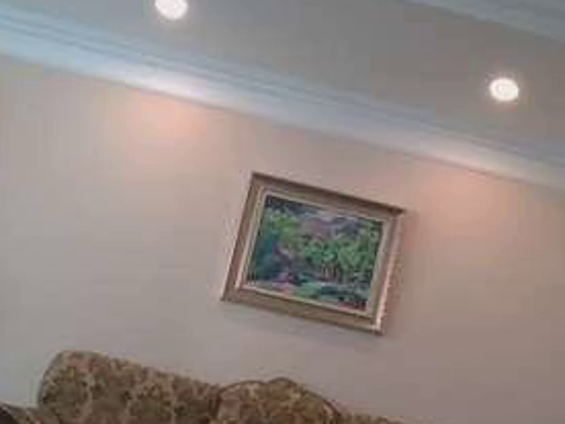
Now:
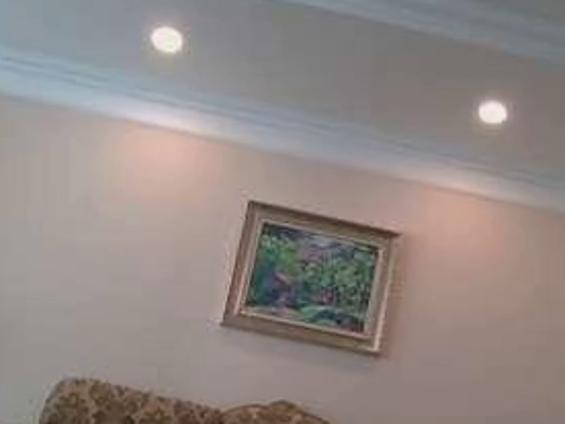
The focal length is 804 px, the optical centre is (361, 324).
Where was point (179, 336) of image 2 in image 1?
[179, 310]
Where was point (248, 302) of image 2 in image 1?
[250, 276]
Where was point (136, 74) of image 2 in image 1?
[139, 39]
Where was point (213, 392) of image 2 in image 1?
[212, 368]
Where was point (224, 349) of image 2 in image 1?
[224, 324]
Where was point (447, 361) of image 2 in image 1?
[449, 341]
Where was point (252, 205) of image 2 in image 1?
[256, 177]
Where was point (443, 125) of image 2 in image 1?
[453, 101]
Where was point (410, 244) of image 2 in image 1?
[415, 221]
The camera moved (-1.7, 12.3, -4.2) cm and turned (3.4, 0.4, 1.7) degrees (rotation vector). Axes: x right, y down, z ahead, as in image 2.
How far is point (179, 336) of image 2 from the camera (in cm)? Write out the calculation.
Same point in image 1: (179, 310)
Lens distortion: small
Without the rotation = (179, 310) rotated by (-3.4, -0.4, -1.7) degrees = (173, 363)
Disparity in y = 363 - 336 = 27 px
Pixels from centre = 363 - 324 = 39 px
Depth = (focal length * move down - pixels from centre * move ahead) / disparity = (804 * 12.3 - 39 * (-4.2)) / 27 = (9889.2 - (-163.8)) / 27 = 10053 / 27 = 372.3 cm
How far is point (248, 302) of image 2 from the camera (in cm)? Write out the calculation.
Same point in image 1: (250, 276)
Lens distortion: small
Without the rotation = (250, 276) rotated by (-3.4, -0.4, -1.7) degrees = (244, 327)
Disparity in y = 327 - 302 = 25 px
Pixels from centre = 327 - 324 = 3 px
Depth = (focal length * move down - pixels from centre * move ahead) / disparity = (804 * 12.3 - 3 * (-4.2)) / 25 = (9889.2 - (-12.6)) / 25 = 9901.8 / 25 = 396.1 cm
